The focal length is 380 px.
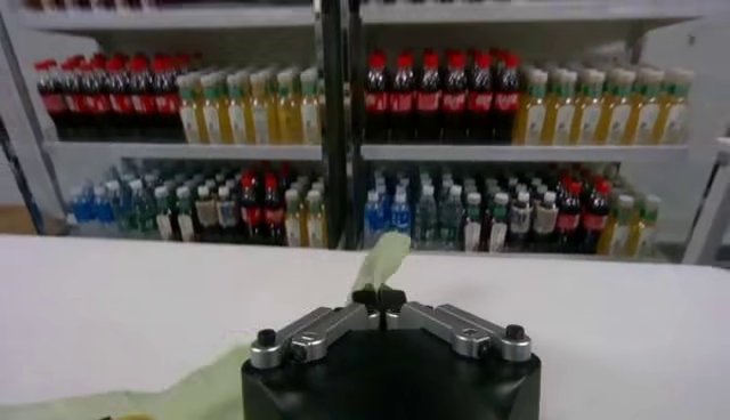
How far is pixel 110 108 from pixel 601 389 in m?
1.340

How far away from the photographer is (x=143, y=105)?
3.617ft

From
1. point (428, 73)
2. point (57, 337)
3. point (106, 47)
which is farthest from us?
point (106, 47)

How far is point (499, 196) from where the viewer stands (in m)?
1.108

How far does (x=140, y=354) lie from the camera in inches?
10.83

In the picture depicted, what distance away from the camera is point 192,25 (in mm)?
999

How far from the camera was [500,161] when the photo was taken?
1.302m

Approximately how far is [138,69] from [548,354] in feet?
4.100

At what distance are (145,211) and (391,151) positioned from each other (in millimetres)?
827

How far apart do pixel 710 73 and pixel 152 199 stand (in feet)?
5.298

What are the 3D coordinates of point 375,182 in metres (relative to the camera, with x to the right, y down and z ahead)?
(0.021, -0.106, 1.242)

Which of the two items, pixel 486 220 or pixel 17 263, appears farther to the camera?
pixel 486 220

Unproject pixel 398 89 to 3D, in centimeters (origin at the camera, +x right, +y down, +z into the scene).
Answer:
(8.0, -34.1, 103.4)

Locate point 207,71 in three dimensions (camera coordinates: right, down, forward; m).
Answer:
(-0.503, -0.443, 1.165)

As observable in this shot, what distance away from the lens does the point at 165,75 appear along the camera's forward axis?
1081mm

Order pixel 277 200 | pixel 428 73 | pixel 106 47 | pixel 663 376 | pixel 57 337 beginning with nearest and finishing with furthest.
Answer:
1. pixel 663 376
2. pixel 57 337
3. pixel 428 73
4. pixel 277 200
5. pixel 106 47

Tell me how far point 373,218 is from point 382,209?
39 mm

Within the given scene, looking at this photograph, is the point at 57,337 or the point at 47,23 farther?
the point at 47,23

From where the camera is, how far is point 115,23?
1013mm

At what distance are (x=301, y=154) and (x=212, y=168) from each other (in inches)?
19.27

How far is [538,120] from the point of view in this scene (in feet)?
3.351

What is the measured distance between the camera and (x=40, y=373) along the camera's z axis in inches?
10.28

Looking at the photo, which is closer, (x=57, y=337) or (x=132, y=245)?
(x=57, y=337)
